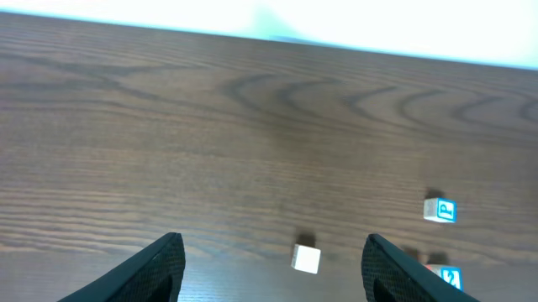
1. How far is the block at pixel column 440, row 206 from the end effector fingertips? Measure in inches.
15.5 inches.
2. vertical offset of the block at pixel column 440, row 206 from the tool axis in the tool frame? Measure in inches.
Down by 6.9 inches.
